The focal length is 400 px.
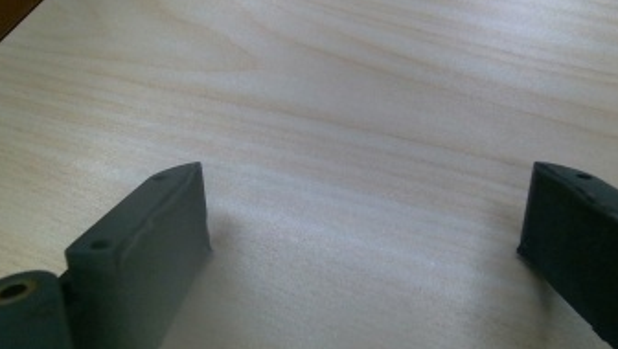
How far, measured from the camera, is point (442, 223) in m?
0.107

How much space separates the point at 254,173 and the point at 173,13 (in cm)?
7.3

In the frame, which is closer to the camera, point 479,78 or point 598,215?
point 598,215

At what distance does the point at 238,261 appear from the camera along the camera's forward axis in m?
0.106

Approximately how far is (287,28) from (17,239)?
0.104 metres

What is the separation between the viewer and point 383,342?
0.315 ft

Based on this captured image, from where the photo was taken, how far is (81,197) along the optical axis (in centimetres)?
11.7

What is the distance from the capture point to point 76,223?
0.114 meters

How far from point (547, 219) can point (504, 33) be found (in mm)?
82

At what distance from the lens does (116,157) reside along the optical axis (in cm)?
12.2

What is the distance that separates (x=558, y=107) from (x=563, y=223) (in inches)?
2.44

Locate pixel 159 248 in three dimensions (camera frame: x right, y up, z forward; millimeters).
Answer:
(-27, -13, 74)

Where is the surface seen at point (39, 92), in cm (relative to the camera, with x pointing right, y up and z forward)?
(-8.8, 2.7, 13.4)

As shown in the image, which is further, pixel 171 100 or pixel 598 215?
pixel 171 100

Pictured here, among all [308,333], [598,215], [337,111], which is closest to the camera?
[598,215]

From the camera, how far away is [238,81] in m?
0.131

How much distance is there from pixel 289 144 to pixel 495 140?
0.203 ft

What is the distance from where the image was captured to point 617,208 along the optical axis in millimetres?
64

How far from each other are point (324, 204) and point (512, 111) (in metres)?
0.066

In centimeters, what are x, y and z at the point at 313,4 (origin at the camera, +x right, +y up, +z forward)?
(0.2, 6.3, 14.5)

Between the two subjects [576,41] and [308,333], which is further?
[576,41]

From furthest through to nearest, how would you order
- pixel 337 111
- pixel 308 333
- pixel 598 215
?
pixel 337 111, pixel 308 333, pixel 598 215

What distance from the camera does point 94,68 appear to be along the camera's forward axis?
0.449 feet
